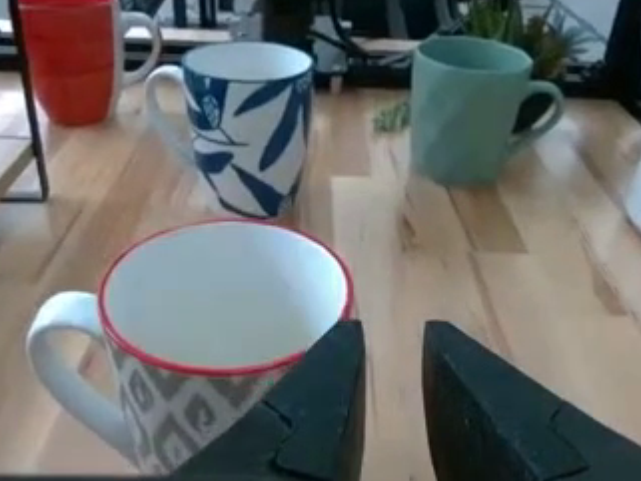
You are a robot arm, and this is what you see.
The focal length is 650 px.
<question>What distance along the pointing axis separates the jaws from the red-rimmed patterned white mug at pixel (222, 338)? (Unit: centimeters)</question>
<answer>Around 13.0 cm forward.</answer>
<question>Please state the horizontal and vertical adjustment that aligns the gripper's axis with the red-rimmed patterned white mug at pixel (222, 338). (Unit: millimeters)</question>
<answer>It's 58 mm to the left and 68 mm down in the gripper's frame.</answer>
